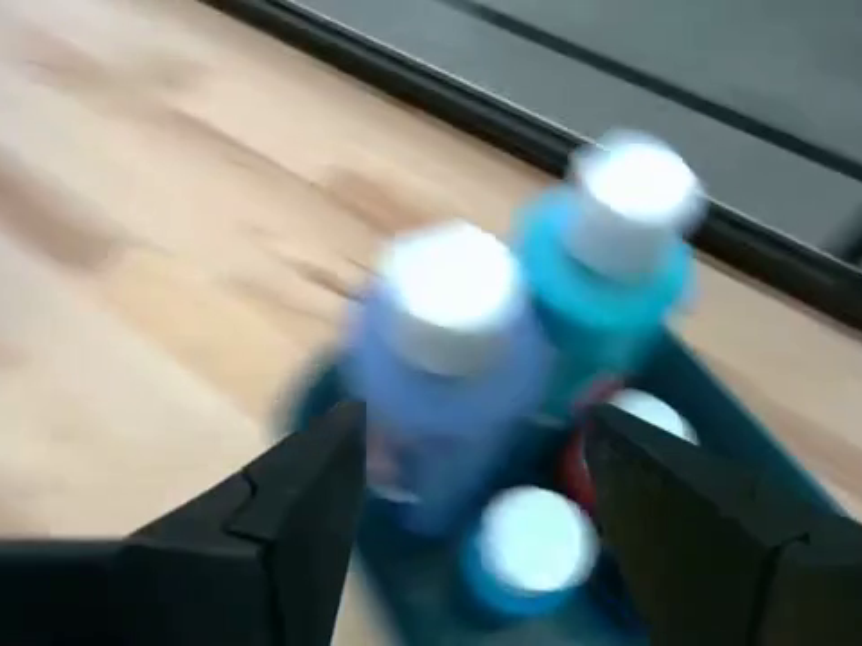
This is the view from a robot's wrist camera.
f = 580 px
Does reaching the blue bottle @ (600, 248) mean moving the hand left or right?
(A) right (B) left
Answer:
(A)
what's the forward distance to the blue bottle @ (600, 248) from the fingertips along the gripper's pointing direction
(A) 4.0 centimetres (B) 2.1 centimetres (C) 7.4 centimetres (D) 1.1 centimetres
Answer:
(A)
For the gripper to line up with the blue bottle @ (600, 248), what vertical move in the gripper frame is needed?
(A) up by 2.4 centimetres (B) down by 2.4 centimetres
Answer:
(A)
